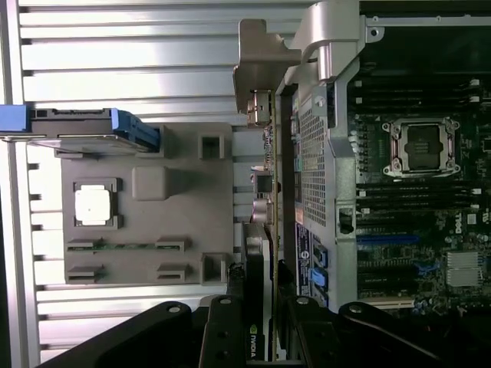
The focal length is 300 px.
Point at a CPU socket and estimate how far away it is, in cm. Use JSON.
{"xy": [422, 141], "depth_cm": 38.2}
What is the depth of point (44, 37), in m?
0.39
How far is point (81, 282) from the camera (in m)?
0.36
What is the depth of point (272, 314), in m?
0.14
